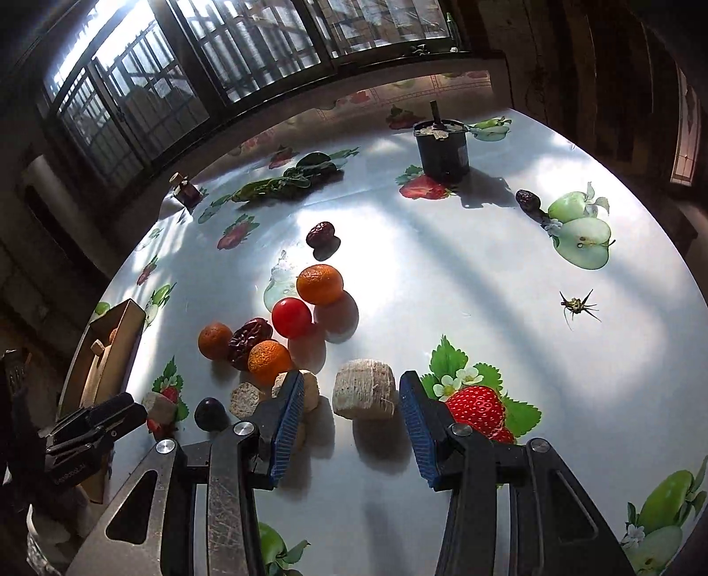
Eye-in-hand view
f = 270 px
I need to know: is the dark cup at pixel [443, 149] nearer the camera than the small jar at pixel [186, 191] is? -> yes
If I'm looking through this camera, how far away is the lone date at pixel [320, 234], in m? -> ~0.252 m
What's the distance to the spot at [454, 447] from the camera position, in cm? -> ~6.9 cm
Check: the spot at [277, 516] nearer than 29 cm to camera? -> yes
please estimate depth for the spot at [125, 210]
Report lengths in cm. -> ~129.9 cm
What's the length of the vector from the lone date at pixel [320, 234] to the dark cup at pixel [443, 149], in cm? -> ~15.9 cm
